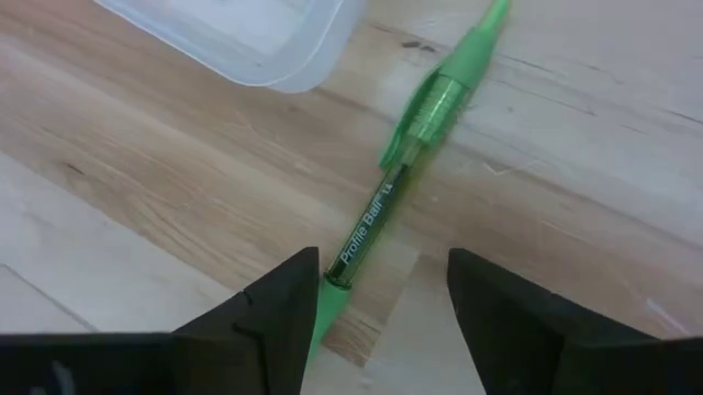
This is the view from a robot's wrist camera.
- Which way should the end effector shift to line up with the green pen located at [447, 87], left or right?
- Right.
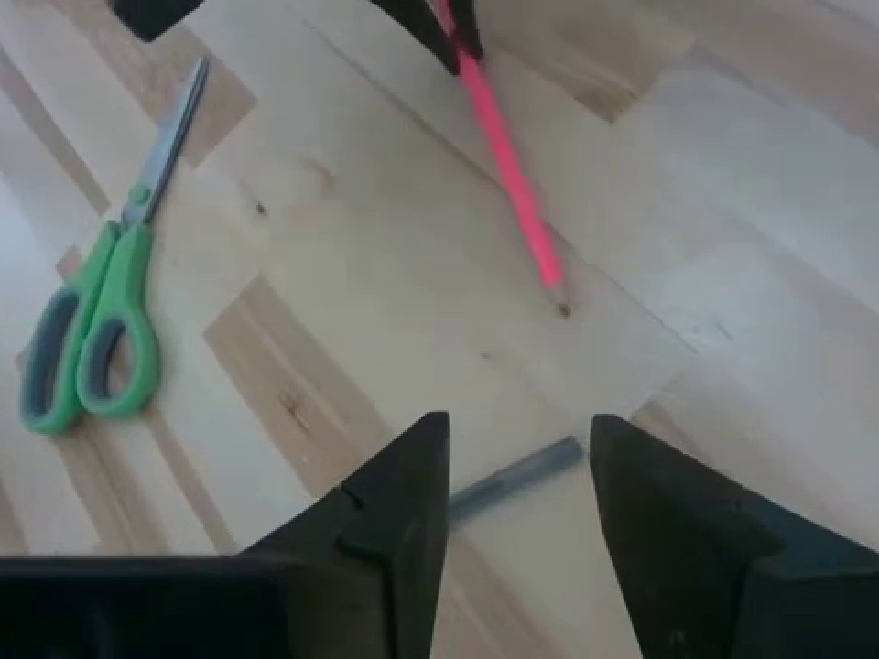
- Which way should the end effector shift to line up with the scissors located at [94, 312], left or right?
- Left.
